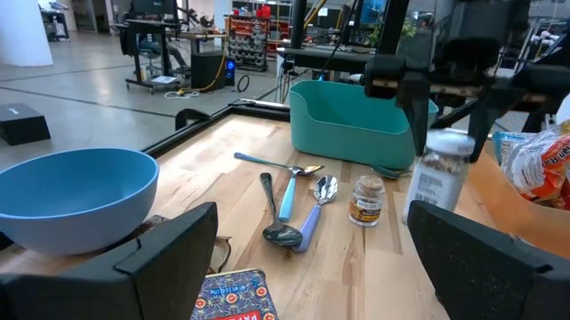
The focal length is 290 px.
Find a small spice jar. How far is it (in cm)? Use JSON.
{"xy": [367, 200], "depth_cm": 35.7}
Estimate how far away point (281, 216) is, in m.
0.366
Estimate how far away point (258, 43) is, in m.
4.476
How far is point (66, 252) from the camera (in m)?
0.245
